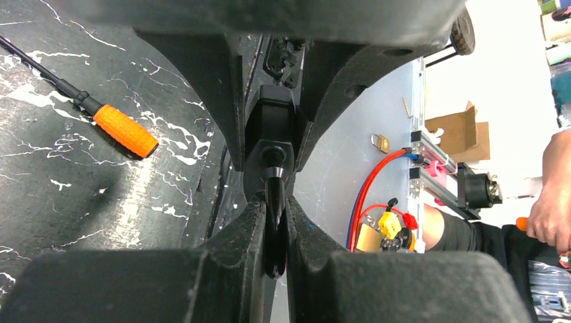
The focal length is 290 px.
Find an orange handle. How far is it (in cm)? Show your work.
Location: (122, 127)
Endpoints: (118, 140), (133, 120)
Size in pixels = sqrt((133 - 118)^2 + (140 - 120)^2) = 25 px
Real size: about 2.5 cm
Depth = focal length * real size / size in pixels = 290 * 2.5 / 25 = 29.0 cm
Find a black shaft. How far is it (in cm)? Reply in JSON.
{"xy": [28, 60], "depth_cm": 26.0}
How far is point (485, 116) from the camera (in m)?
2.148
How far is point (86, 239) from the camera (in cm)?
27.6
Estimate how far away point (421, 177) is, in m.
0.746
